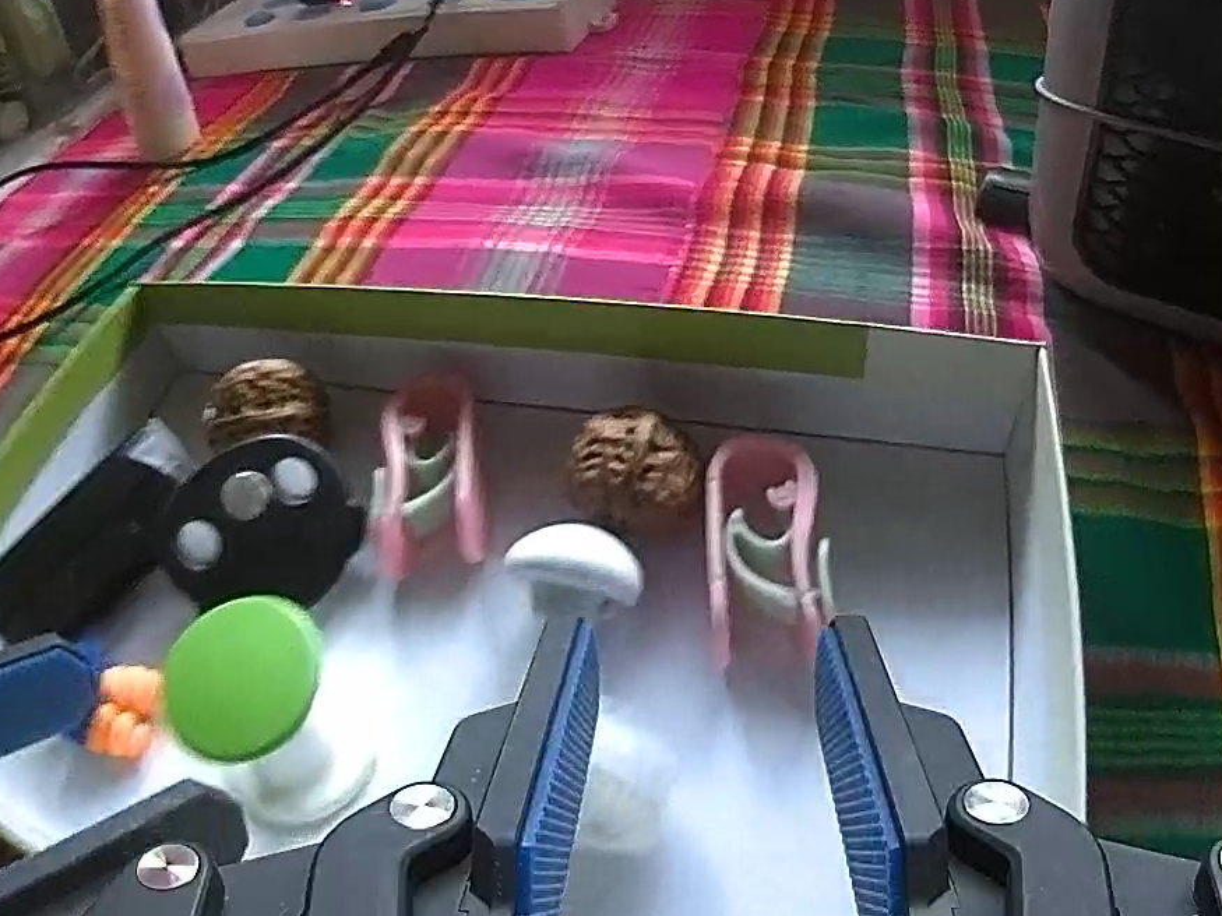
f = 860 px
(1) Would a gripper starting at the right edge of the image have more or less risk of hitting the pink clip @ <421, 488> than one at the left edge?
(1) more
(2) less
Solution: (2) less
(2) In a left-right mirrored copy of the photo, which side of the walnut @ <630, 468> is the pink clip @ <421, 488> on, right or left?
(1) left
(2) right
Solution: (2) right
